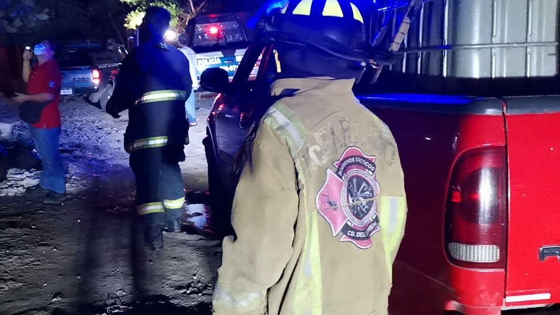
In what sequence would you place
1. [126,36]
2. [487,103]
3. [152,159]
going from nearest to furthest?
[487,103], [152,159], [126,36]

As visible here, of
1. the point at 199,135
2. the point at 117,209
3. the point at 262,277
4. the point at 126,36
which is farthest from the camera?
the point at 126,36

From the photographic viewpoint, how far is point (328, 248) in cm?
162

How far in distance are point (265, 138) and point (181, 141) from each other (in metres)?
3.02

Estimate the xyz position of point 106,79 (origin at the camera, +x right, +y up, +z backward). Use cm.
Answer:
(-446, 201, -1432)

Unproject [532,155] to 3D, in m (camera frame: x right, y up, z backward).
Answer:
(0.92, 0.01, -2.08)

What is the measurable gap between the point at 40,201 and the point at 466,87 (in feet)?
15.6

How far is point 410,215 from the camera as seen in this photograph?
2.39 meters

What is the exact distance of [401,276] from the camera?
97.3 inches

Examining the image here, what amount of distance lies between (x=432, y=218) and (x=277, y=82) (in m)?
0.93

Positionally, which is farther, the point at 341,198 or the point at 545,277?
the point at 545,277

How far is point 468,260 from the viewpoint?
2.14m

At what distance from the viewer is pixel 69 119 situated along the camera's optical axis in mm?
12630

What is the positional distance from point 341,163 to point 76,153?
7.81m

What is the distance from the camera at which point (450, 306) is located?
2228mm

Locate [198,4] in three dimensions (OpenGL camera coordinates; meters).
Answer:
(-3.91, 7.29, -26.88)

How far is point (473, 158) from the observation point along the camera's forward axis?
2084mm

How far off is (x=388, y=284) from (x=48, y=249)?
3.68 meters

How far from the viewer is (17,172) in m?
6.78

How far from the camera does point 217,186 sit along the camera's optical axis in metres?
5.76

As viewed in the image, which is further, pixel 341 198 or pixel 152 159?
pixel 152 159

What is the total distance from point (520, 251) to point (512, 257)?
4 centimetres

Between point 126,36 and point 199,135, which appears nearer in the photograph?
point 199,135
